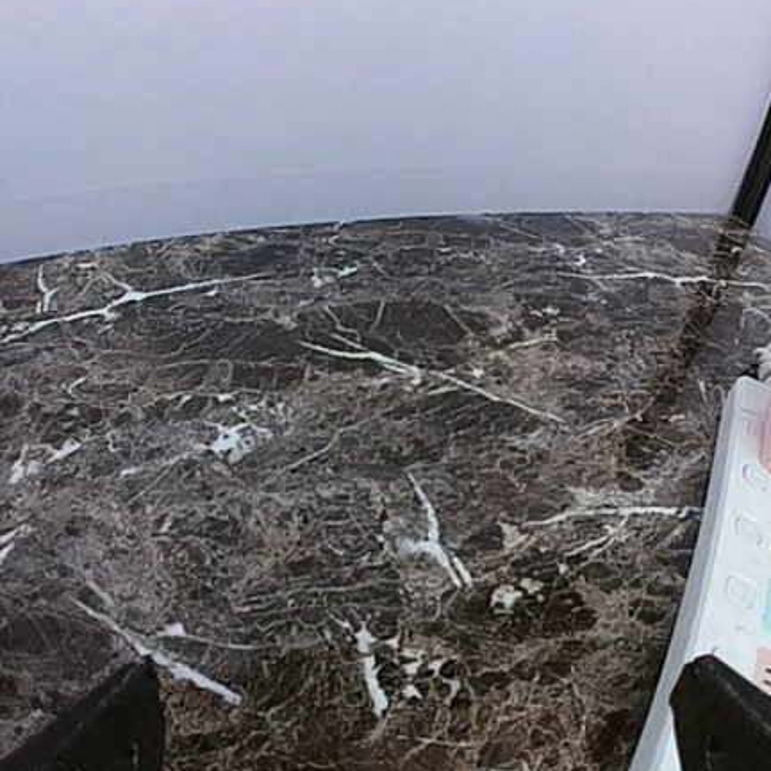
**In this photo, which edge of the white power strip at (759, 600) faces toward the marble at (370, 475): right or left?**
left

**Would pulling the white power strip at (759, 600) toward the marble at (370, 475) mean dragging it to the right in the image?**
no

